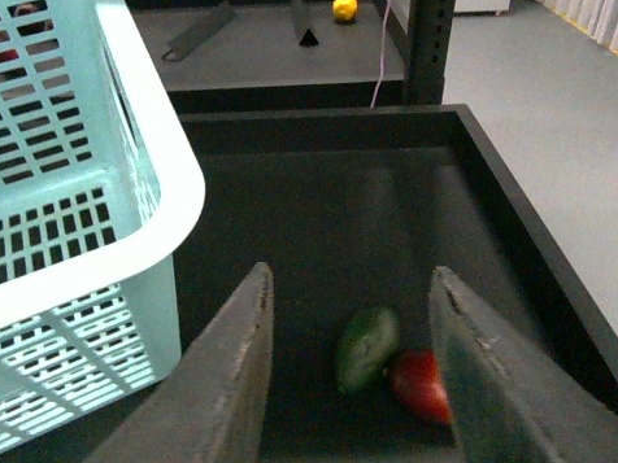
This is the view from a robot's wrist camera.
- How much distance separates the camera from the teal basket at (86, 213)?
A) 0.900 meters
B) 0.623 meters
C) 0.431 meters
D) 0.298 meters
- C
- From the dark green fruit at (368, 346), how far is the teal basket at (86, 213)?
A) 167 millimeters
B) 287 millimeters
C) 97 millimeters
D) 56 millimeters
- B
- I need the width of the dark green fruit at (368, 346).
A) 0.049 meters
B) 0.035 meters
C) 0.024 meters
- A
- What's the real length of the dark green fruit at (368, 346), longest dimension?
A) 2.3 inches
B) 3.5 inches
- B
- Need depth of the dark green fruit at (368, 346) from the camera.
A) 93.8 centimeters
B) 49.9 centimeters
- B
